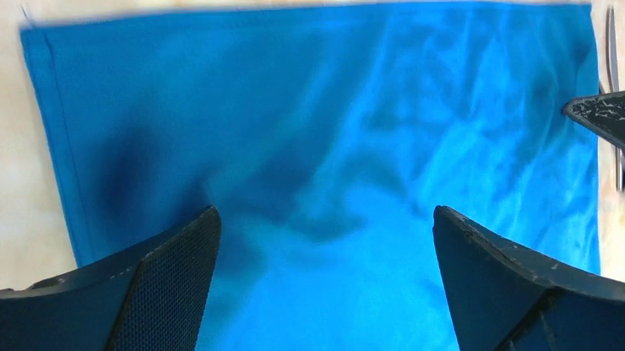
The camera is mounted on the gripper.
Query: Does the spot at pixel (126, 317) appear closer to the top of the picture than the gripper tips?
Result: No
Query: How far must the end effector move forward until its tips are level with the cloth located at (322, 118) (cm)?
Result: Approx. 6.0 centimeters
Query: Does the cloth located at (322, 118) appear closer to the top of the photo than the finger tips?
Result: Yes
